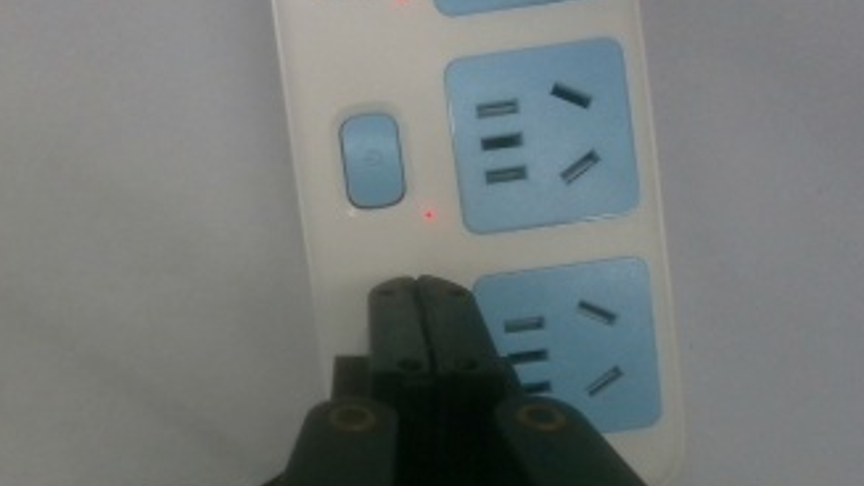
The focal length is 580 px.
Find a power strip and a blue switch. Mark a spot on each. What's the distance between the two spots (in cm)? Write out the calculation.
Power strip: pixel (468, 85), depth ~ 11.1 cm
Blue switch: pixel (371, 133), depth ~ 11.2 cm
Gap across the image ~ 2.1 cm
Depth gap = 11.2 - 11.1 = 0.1 cm
Total distance = sqrt(gap across the image**2 + depth gap**2) = sqrt(2.1**2 + 0.1**2) = 2.1 cm
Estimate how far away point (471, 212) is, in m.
0.112
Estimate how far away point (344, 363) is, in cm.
8.7
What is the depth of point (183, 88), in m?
0.142
